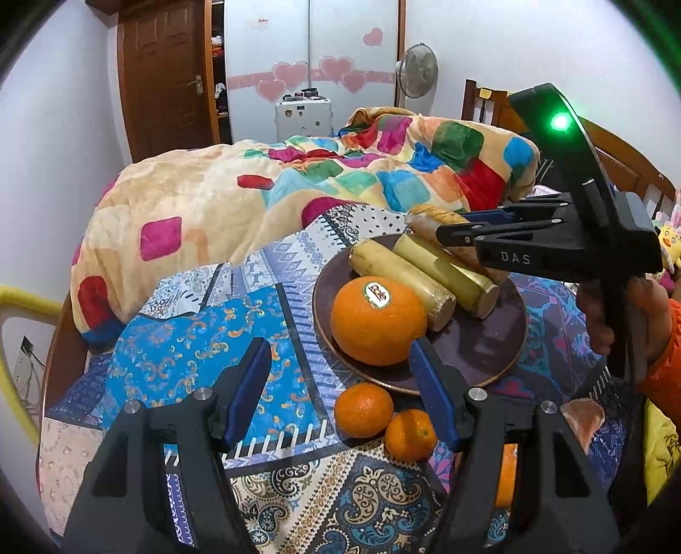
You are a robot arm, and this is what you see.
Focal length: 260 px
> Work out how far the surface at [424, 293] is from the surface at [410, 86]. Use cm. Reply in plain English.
I get 174.8 centimeters.
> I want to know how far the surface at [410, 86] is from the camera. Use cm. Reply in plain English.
135.3 centimeters or so.
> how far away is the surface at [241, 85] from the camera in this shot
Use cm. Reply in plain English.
About 138.7 centimeters from the camera.
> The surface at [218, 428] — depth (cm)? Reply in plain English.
Estimated at 6.3 centimeters.
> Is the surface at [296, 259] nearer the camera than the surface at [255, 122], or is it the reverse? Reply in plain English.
It looks like the surface at [296, 259] is nearer.
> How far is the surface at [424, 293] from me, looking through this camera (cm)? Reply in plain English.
It's 19.5 centimeters away.
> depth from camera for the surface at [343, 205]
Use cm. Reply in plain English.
That's 40.8 centimeters.
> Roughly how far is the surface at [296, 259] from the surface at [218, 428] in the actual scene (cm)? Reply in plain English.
About 32.4 centimeters apart.
